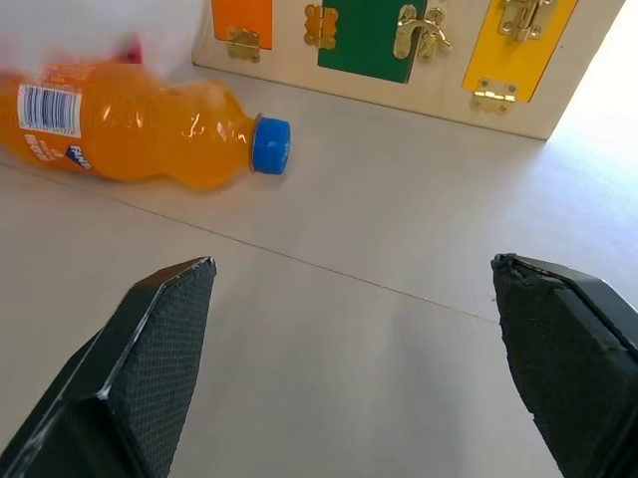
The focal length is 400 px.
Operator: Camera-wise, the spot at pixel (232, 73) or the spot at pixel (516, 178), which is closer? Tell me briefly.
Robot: The spot at pixel (516, 178) is closer to the camera.
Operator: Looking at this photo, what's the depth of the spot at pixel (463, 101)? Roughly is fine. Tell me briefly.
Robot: Looks like 11 inches.
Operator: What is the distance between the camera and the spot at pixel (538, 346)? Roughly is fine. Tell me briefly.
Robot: Estimated at 3 inches.
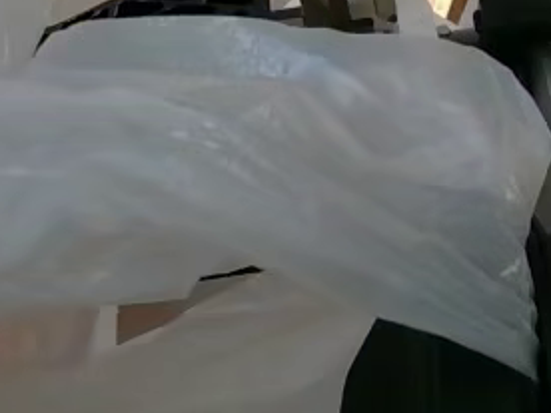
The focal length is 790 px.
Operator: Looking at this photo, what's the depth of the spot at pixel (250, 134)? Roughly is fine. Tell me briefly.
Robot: Looks like 3 inches.
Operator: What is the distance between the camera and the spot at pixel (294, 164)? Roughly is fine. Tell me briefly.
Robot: Estimated at 3 inches.
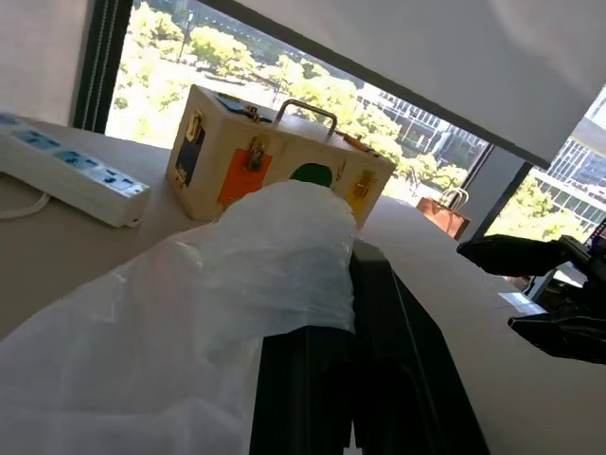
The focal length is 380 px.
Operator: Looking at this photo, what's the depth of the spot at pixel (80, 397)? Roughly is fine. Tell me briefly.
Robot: Looks like 7 inches.
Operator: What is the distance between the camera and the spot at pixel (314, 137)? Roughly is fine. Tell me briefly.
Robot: Estimated at 18 inches.
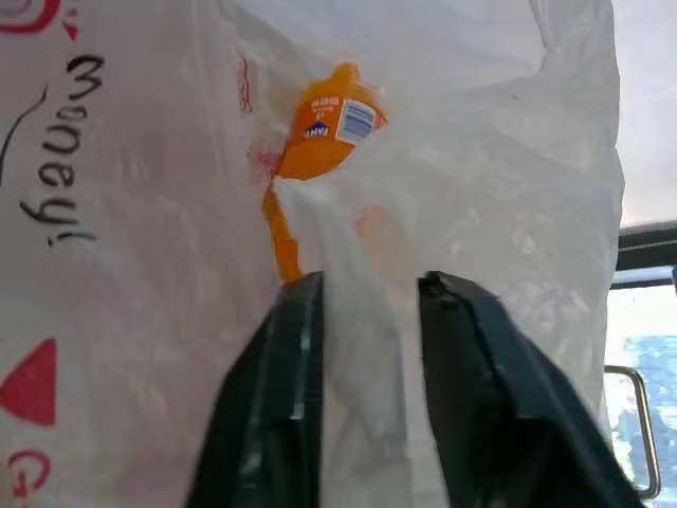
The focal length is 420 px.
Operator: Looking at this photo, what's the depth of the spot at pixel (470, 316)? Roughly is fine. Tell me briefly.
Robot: Looks like 3 inches.
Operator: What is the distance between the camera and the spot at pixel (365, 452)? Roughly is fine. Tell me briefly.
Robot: Estimated at 3 inches.
